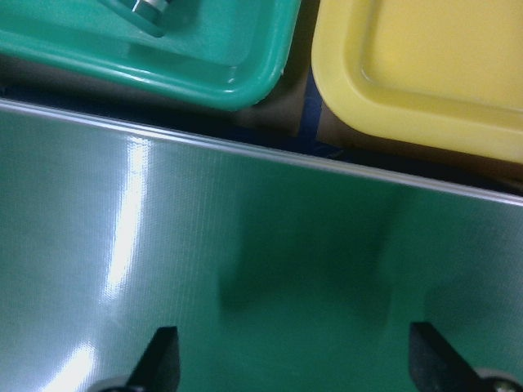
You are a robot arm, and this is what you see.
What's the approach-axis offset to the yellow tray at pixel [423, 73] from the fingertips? 4.4 cm.
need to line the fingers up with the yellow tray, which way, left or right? Right.
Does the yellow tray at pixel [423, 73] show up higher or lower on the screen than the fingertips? Higher.
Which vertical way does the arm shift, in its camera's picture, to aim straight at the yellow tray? Up.
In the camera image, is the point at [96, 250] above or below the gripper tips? Above.
